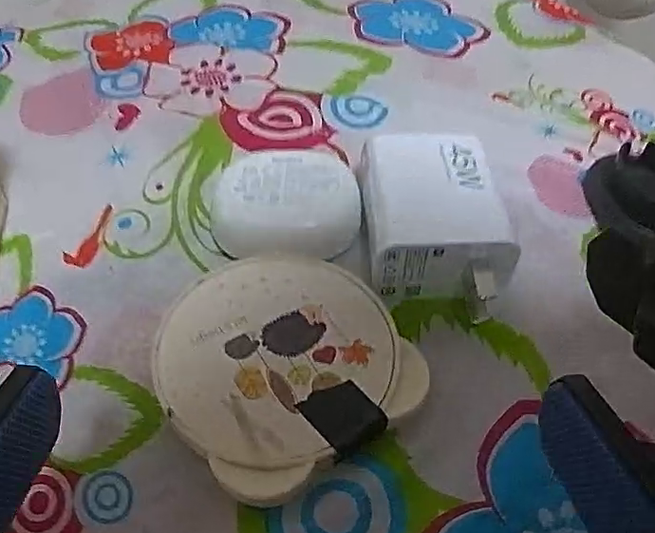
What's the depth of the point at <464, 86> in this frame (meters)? 0.276 meters
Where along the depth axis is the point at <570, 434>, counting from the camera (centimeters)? 9.8 centimeters
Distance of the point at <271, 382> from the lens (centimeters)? 16.3 centimeters
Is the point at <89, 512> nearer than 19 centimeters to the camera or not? Yes
